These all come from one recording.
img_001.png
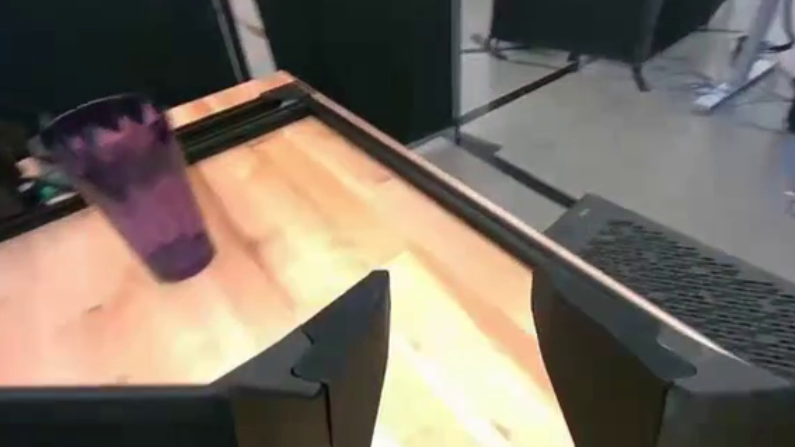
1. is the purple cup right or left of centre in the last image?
left
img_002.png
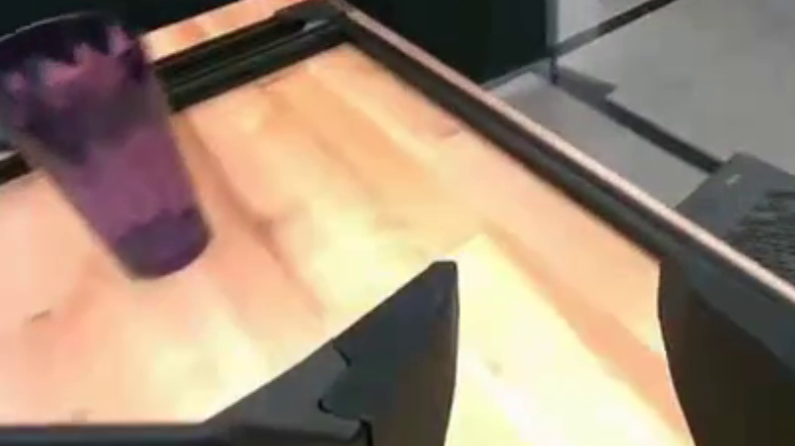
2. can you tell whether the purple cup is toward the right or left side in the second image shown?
left
